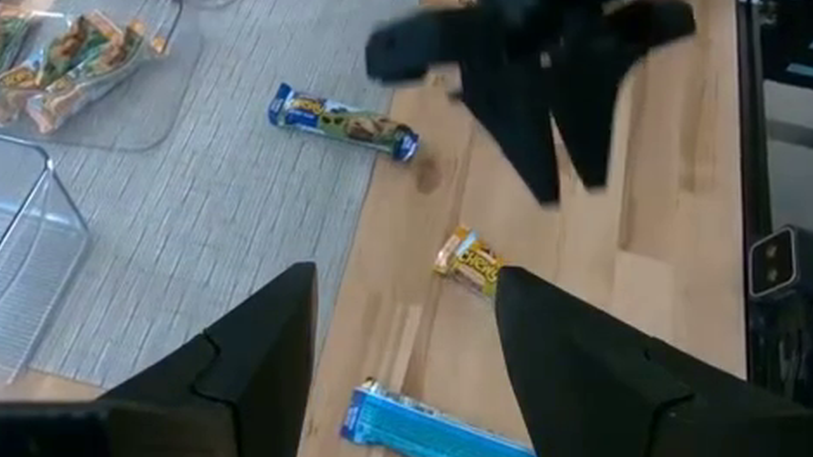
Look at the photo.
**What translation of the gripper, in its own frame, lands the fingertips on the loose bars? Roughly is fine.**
Right by 3 cm, down by 21 cm and forward by 19 cm.

